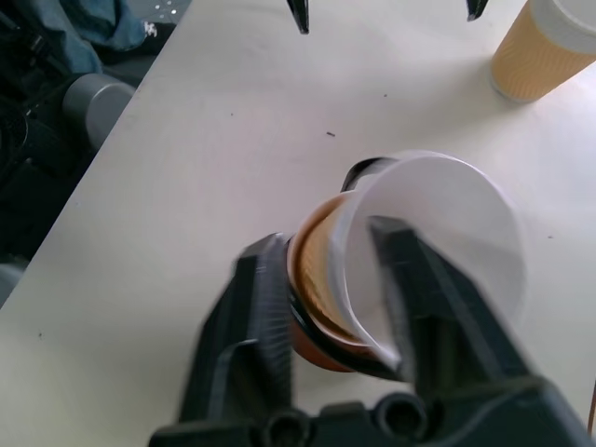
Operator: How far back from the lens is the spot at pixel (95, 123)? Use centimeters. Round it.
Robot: 38cm
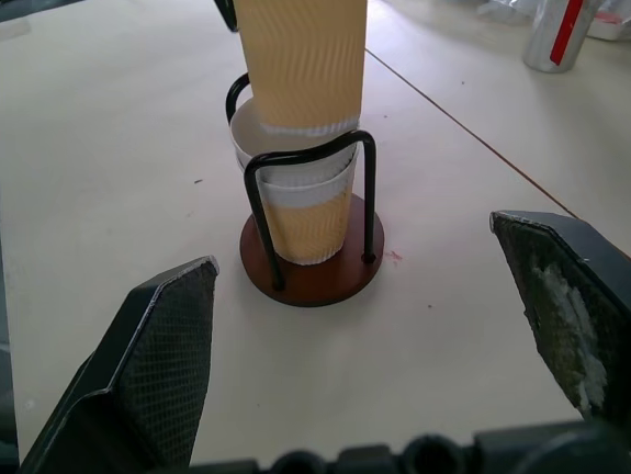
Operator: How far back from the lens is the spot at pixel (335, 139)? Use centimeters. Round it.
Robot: 21cm
